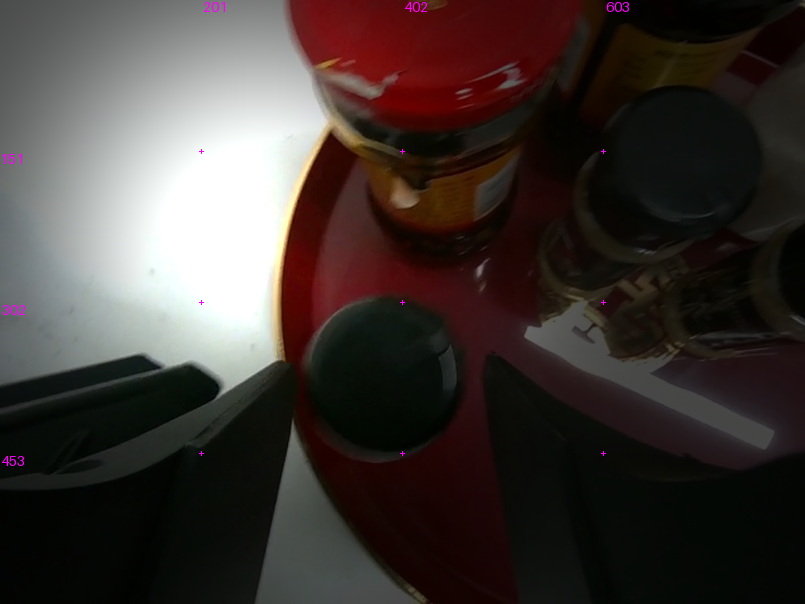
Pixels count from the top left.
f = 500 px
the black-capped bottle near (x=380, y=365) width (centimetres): 3.9
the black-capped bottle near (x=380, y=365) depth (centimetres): 12.1
